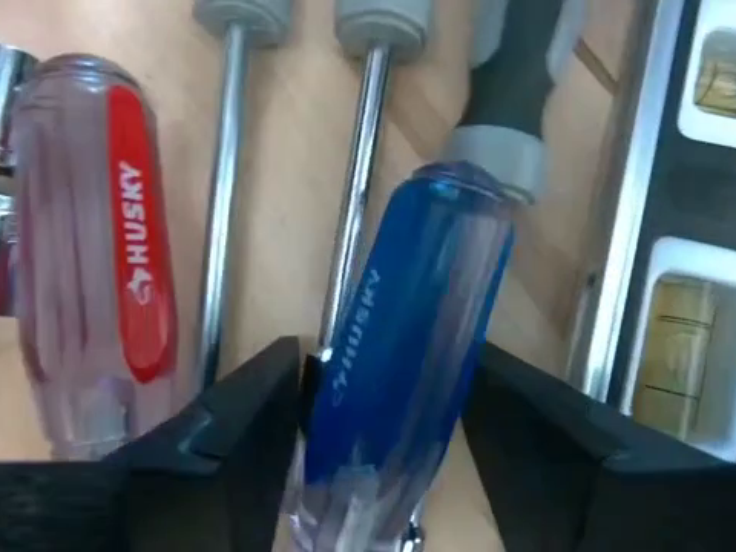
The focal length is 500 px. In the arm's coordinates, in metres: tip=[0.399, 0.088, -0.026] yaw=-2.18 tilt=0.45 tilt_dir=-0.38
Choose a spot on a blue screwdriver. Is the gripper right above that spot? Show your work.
Blue screwdriver: at (390, 328)
Spot straight below the gripper: (396, 355)
Gap right in the picture ≈ -0.001 m
Gap up in the picture ≈ 0.007 m
Picture right, in the arm's axes = (cos(yaw), sin(yaw)) = (cos(-2.18), sin(-2.18)) = (-0.572, -0.820)
Picture up, in the arm's axes = (-sin(yaw), cos(yaw)) = (0.820, -0.572)
Move = gap right * picture right + gap up * picture up = -0.001 * (-0.572, -0.820) + 0.007 * (0.820, -0.572) = (0.006, -0.003) m
Goal = tip + move = (0.399, 0.088) + (0.006, -0.003) = (0.405, 0.085) m
Distance to move = sqrt(0.006^2 + (-0.003)^2) = 0.007 m
Lined up (within 0.02 m)? 0.007 < 0.02, so yes
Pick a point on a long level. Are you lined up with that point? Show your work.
Long level: at (712, 230)
Spot straight below the gripper: (396, 355)
Gap right in the picture ≈ 0.052 m
Gap up in the picture ≈ 0.023 m
Picture right, in the arm's axes = (cos(yaw), sin(yaw)) = (cos(-2.18), sin(-2.18)) = (-0.572, -0.820)
Picture up, in the arm's axes = (-sin(yaw), cos(yaw)) = (0.820, -0.572)
Move = gap right * picture right + gap up * picture up = 0.052 * (-0.572, -0.820) + 0.023 * (0.820, -0.572) = (-0.011, -0.056) m
Goal = tip + move = (0.399, 0.088) + (-0.011, -0.056) = (0.388, 0.032) m
Distance to move = sqrt((-0.011)^2 + (-0.056)^2) = 0.057 m
Lined up (within 0.02 m)? 0.057 >= 0.02, so no
